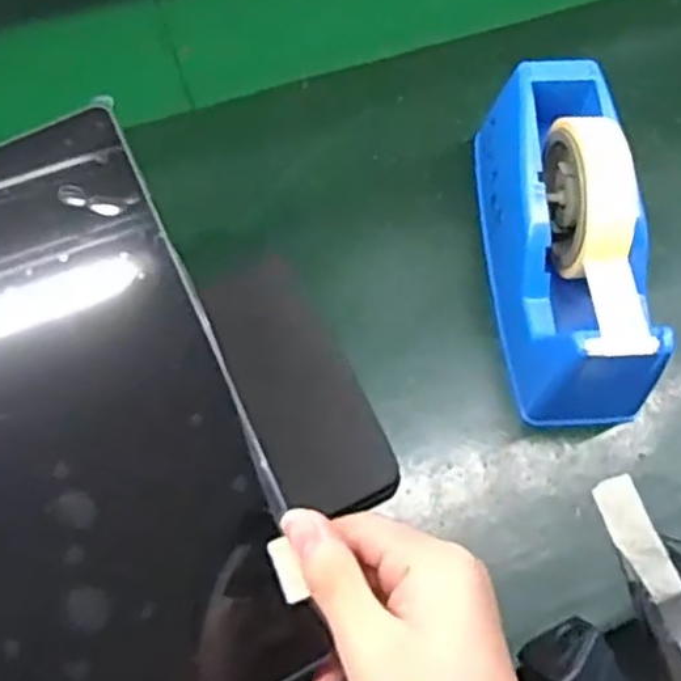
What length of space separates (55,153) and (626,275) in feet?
0.958

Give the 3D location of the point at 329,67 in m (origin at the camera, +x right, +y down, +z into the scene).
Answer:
(-0.008, -0.204, 0.578)

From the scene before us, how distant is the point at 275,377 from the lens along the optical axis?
0.457m

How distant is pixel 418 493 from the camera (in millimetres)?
479

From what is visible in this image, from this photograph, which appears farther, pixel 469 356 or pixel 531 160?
pixel 469 356

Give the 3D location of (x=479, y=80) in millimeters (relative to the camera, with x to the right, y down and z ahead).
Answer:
(103, -193, 573)

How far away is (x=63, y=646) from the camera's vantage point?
34.6 centimetres

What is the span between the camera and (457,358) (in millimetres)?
502

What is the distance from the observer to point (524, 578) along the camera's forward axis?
0.475 m

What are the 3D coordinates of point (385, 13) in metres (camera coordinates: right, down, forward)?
(0.035, -0.250, 0.587)

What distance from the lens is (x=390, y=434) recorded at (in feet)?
1.580

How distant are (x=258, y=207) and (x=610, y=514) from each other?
270 millimetres

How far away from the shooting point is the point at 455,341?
50.5 cm

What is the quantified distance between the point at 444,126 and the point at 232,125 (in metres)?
0.149

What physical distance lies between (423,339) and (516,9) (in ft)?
0.920

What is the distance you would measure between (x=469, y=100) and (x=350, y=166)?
107mm

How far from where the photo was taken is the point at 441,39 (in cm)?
58.6

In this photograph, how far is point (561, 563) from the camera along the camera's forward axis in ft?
1.560

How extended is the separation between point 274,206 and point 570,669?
300mm
